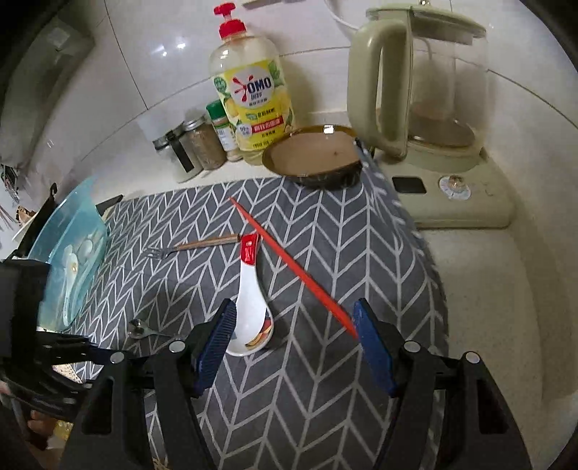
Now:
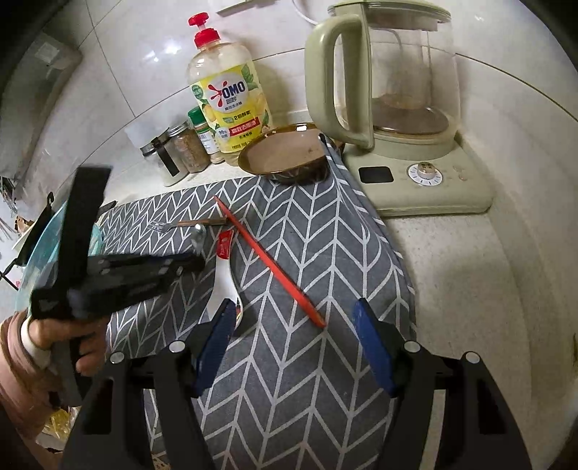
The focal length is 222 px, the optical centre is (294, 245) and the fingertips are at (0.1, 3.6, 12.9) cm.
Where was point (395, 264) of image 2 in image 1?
[431, 277]
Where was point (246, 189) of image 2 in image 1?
[269, 190]
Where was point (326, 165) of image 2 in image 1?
[356, 171]
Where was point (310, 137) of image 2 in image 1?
[336, 141]
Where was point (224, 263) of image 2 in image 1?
[249, 269]
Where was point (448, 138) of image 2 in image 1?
[474, 152]
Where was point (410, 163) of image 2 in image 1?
[441, 175]
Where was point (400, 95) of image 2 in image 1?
[429, 105]
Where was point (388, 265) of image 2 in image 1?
[422, 277]
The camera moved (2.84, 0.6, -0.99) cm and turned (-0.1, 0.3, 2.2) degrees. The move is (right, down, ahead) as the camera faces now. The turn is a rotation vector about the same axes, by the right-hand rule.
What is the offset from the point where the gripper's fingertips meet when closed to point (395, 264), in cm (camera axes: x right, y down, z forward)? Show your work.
In image 1: (431, 277)
Lens distortion: too large to triangulate
Estimated depth ≈ 16.0 cm
Right of the camera ≈ 7.9 cm
Down from the camera ≈ 1.5 cm
From the fingertips = (right, down, depth) − fingertips = (7.9, 1.5, 16.0) − (0.1, 3.6, 12.9) = (7.8, -2.1, 3.1) cm
Between the fingers? no
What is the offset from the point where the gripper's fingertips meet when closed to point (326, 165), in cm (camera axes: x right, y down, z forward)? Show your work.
In image 1: (356, 171)
Lens distortion: too large to triangulate
Estimated depth ≈ 26.3 cm
Right of the camera ≈ 4.0 cm
Down from the camera ≈ -10.1 cm
From the fingertips = (right, down, depth) − fingertips = (4.0, -10.1, 26.3) − (0.1, 3.6, 12.9) = (3.9, -13.7, 13.4) cm
Between the fingers? no
